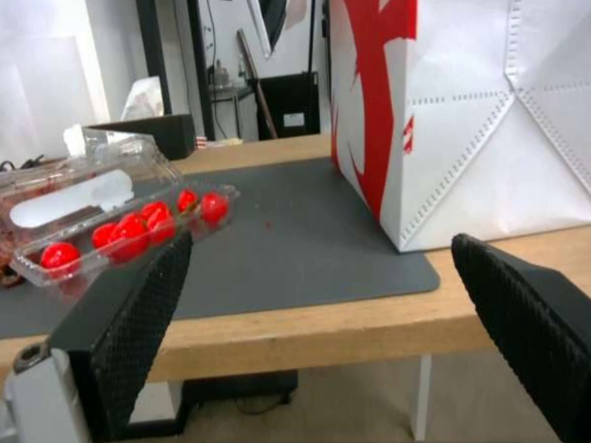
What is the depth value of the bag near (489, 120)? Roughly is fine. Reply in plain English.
It's about 251 mm away.
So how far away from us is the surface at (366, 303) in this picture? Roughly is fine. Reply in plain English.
About 225 mm.
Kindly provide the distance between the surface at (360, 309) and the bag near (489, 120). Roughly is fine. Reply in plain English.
My estimate is 153 mm.
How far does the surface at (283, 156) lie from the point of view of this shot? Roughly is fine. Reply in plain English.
About 644 mm from the camera.
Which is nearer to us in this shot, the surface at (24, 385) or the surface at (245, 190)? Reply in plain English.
I'd say the surface at (24, 385).
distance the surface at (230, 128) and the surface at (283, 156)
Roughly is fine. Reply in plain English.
About 1353 mm.
